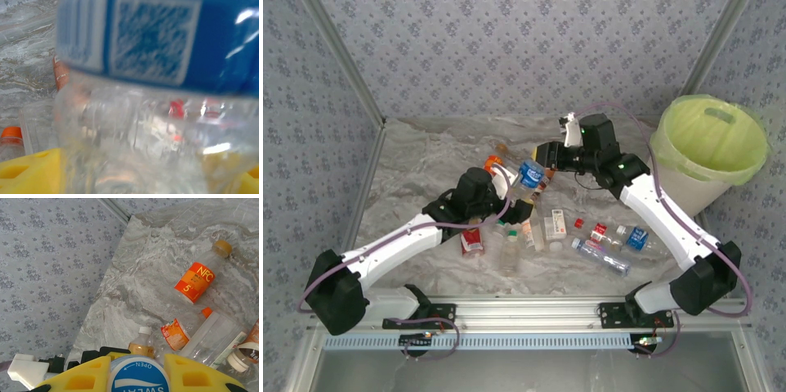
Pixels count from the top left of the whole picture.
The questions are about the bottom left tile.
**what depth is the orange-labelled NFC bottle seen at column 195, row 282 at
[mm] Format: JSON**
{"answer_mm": 365}

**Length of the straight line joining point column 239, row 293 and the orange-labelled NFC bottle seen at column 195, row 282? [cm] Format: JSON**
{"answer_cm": 9}

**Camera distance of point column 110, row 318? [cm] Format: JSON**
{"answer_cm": 61}

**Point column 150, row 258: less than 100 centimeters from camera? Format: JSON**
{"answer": true}

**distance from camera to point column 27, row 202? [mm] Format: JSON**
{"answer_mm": 582}

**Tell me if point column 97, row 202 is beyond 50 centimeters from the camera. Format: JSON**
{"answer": true}

